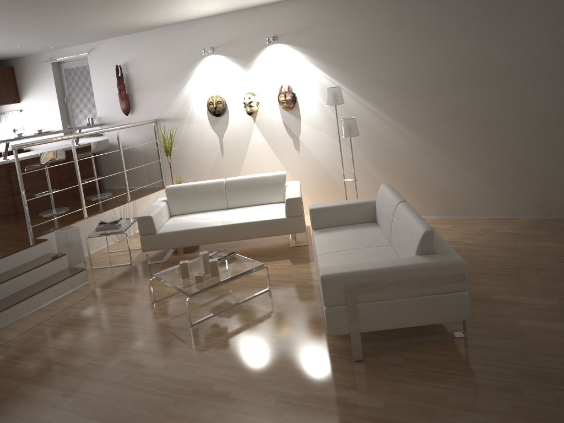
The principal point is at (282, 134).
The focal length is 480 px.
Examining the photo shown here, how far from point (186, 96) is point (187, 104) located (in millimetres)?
127

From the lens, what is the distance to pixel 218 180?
578 cm

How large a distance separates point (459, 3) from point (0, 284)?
535 centimetres

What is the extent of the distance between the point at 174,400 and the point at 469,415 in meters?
1.65

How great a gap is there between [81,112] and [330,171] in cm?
451

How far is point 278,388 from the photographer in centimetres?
286

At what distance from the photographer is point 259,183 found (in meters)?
5.72

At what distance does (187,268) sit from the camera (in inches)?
161

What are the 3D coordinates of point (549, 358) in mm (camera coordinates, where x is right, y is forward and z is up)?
(1553, 2800, -1303)

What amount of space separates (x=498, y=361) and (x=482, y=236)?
7.13ft

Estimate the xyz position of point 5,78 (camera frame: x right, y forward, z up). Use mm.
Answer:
(-4751, 8280, 959)

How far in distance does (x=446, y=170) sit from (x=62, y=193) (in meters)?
5.43

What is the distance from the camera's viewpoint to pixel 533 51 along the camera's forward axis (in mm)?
4958

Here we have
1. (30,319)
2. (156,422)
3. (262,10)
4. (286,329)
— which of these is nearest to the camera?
(156,422)

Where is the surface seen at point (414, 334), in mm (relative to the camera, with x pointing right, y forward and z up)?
(891, 3245, -1344)

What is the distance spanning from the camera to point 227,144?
6.75m

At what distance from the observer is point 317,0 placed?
5871mm

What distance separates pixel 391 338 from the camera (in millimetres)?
3227

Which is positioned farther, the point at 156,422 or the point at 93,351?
the point at 93,351

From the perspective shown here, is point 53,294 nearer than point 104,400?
No

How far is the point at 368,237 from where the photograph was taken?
13.4 feet

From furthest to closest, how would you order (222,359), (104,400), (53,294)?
(53,294), (222,359), (104,400)

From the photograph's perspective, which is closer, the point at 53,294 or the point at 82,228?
the point at 53,294
